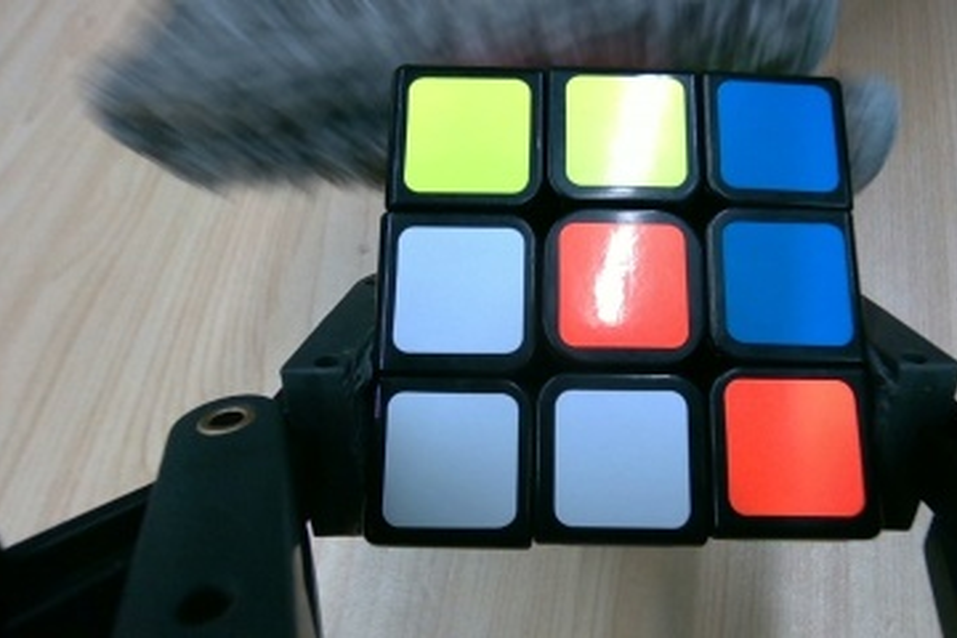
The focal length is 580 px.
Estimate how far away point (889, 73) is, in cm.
19.3
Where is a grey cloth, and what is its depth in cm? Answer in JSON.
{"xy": [243, 89], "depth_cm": 9.3}
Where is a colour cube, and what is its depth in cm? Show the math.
Location: (623, 389)
Edges: (379, 305), (860, 313)
Span in the image = sqrt((860 - 379)^2 + (313 - 305)^2) = 481 px
Real span: about 5.9 cm
Distance = focal length * real span / span in the image = 580 * 5.9 / 481 = 7.1 cm
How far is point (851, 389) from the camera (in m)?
0.069
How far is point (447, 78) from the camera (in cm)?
7.4
